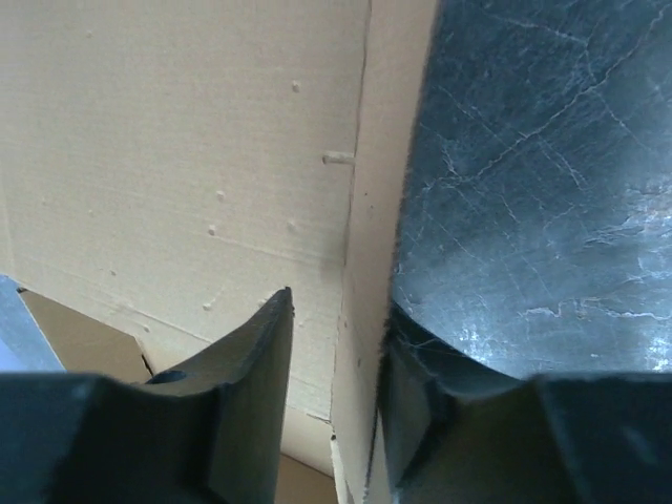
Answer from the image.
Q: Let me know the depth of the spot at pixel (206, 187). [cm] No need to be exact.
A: About 18 cm
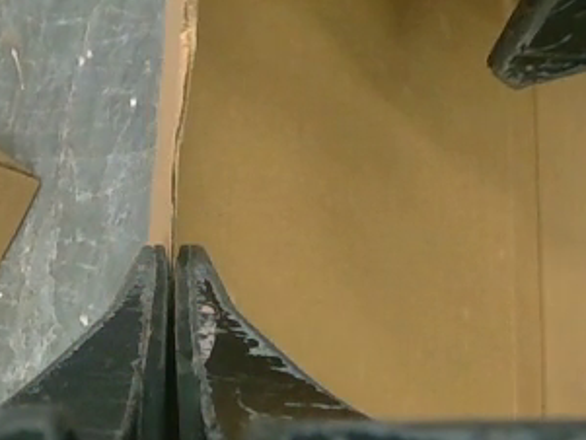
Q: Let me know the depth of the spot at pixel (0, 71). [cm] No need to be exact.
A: About 50 cm
